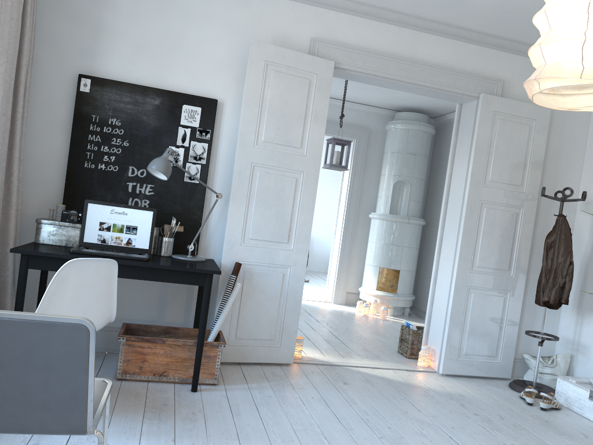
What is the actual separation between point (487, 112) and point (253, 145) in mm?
1974

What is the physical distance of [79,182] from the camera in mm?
3541

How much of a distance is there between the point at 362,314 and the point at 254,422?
12.9 ft

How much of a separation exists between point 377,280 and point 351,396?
3513mm

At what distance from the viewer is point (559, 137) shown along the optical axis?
4.47 m

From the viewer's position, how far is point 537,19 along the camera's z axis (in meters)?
1.50

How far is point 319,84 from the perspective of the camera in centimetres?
386

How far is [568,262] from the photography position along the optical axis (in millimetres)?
3964

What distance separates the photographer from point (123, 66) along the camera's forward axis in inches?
142

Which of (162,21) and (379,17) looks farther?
(379,17)

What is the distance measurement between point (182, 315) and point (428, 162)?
4431mm

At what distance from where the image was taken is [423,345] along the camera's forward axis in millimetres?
4603

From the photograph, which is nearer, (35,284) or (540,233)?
(35,284)

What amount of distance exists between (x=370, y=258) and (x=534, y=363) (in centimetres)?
291

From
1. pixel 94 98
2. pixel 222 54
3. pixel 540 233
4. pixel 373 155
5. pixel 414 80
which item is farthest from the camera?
pixel 373 155

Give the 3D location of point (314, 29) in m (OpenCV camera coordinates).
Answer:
(0.13, -1.54, 3.92)

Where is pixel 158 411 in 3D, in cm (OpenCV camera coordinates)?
(-74, 97, 278)

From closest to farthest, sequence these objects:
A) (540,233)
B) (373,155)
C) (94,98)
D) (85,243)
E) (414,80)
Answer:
(85,243)
(94,98)
(414,80)
(540,233)
(373,155)

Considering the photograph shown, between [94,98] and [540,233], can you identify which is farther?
[540,233]

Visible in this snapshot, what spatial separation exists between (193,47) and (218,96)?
0.38m

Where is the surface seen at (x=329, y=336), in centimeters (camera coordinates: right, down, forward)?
(33, 105, 513)

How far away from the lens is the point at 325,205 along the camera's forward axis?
37.1ft

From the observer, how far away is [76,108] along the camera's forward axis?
351 centimetres
